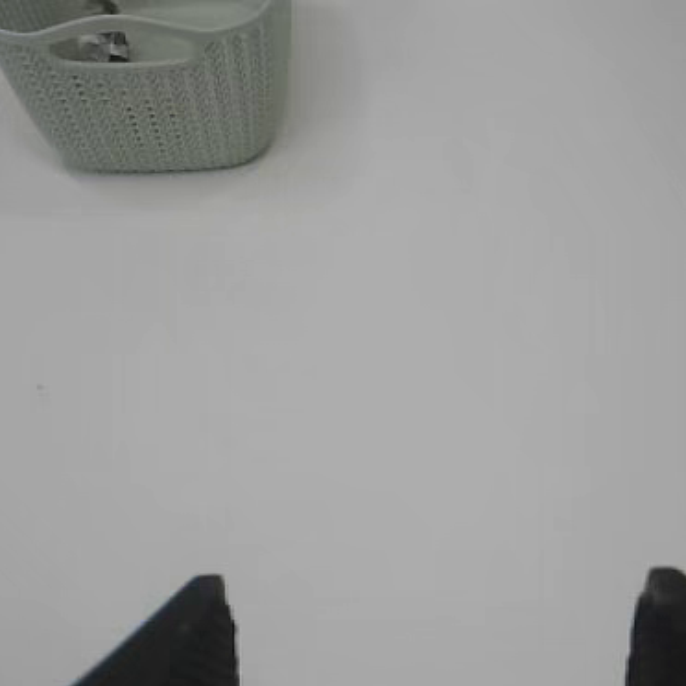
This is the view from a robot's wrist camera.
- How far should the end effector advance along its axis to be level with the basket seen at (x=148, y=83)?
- 15 inches
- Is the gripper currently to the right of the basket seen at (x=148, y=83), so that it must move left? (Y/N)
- Y
